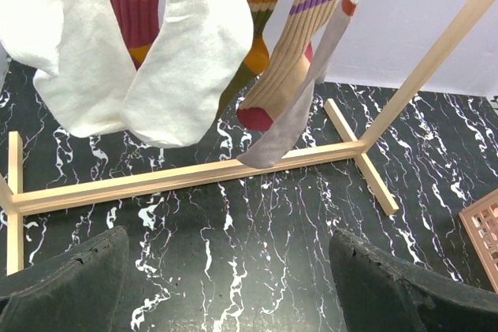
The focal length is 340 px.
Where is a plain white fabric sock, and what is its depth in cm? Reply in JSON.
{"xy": [201, 46], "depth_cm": 27.4}
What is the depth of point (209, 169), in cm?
54.8
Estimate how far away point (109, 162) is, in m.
0.56
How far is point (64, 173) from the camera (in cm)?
53.1
